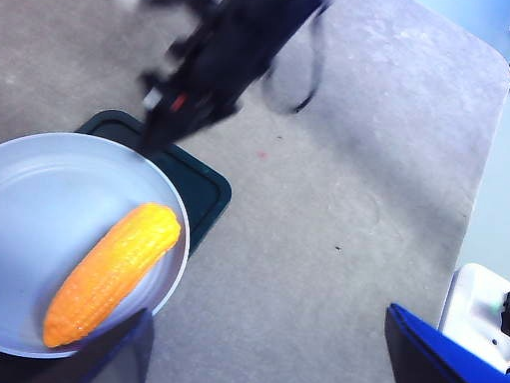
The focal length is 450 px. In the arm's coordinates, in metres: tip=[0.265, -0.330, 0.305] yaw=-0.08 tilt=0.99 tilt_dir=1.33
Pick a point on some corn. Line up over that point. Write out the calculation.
Corn: at (115, 271)
Spot straight below the gripper: below the image
Gap right in the image ≈ -0.074 m
Gap up in the image ≈ 0.123 m
Image right, in the arm's axes = (cos(yaw), sin(yaw)) = (cos(-0.08), sin(-0.08)) = (0.997, -0.080)
Image up, in the arm's axes = (-sin(yaw), cos(yaw)) = (0.080, 0.997)
Move = gap right × image right + gap up × image up = -0.074 × (0.997, -0.080) + 0.123 × (0.080, 0.997) = (-0.064, 0.129) m
Goal = tip + move = (0.265, -0.330) + (-0.064, 0.129) = (0.201, -0.201) m
Distance to move = √((-0.064)² + 0.129²) = 0.144 m
Already lined up (within 0.02 m)? 0.144 ≥ 0.02, so no
